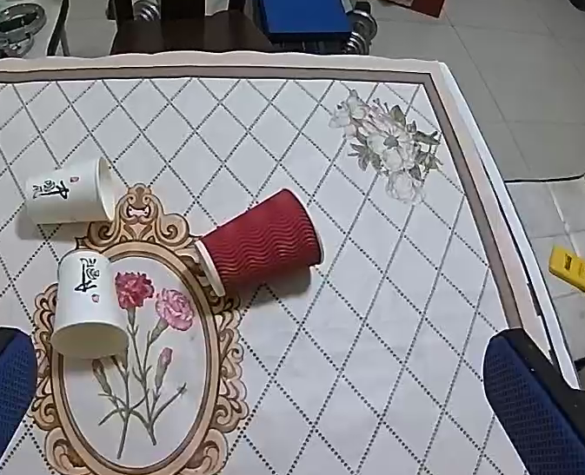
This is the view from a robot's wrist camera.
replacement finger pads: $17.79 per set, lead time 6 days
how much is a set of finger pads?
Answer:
$17.79
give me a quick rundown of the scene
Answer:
Three paper cups are lying on their sides on a table with a diamond-pattern, floral-printed cover. Dark blue gripper fingers show at the left and right edges, and a tiled floor with some other items is visible past the table.
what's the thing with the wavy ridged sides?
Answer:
A paper cup
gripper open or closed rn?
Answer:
Open
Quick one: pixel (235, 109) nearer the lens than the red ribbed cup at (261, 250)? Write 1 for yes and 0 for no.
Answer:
0
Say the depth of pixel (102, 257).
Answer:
20.0 inches
